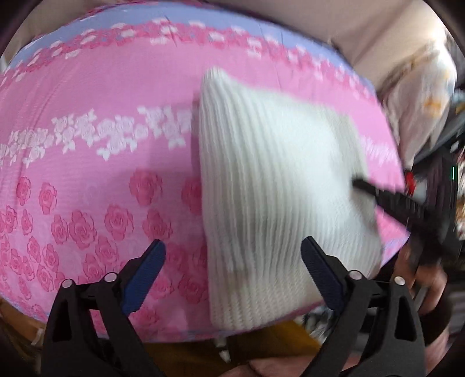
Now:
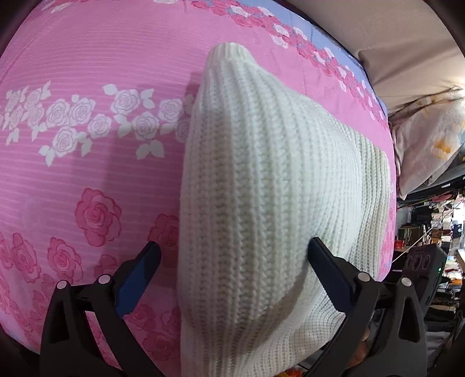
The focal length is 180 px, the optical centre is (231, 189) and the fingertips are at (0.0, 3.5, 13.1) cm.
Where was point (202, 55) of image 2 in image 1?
[197, 79]
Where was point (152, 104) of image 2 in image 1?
[172, 115]
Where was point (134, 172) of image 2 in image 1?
[168, 157]
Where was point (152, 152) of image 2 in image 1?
[178, 143]
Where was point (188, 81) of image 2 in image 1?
[192, 97]
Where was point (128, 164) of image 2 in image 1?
[163, 152]
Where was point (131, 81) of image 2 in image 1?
[153, 102]
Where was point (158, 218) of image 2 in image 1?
[186, 180]
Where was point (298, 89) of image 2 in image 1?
[274, 88]
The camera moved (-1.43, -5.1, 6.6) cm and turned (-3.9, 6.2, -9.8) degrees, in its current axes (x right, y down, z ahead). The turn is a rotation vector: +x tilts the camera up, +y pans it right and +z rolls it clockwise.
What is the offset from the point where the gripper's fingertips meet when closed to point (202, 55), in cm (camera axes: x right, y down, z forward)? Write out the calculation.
Match in image 1: (197, 79)
Lens distortion: too large to triangulate
Estimated depth: about 14.9 cm
Right of the camera: about -3.1 cm
Down from the camera: about -14.2 cm
From the fingertips = (right, down, depth) - fingertips = (-3.1, -14.2, 14.9) - (0.0, 3.5, 13.1) = (-3.1, -17.7, 1.8) cm
Between the fingers? no
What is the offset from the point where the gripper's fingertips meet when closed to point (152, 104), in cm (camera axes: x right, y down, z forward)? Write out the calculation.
Match in image 1: (172, 115)
Lens distortion: noticeable, but triangulation still works here
With the camera's turn undone = (172, 115) rotated by (3.9, -6.2, 9.8) degrees = (163, 85)
Shift in y = 85 - 104 = -19 px
Pixels from centre = 85 - 189 = -104 px
Depth = (focal length * move down - pixels from centre * move ahead) / shift = (180 * (-5.1) - (-104) * 6.6) / (-19) = (-918 - (-686.4)) / (-19) = -231.6 / (-19) = 12.2 cm
Right of the camera: about -6.4 cm
Down from the camera: about -6.8 cm
From the fingertips = (right, down, depth) - fingertips = (-6.4, -6.8, 12.2) - (0.0, 3.5, 13.1) = (-6.4, -10.3, -0.9) cm
Between the fingers? no
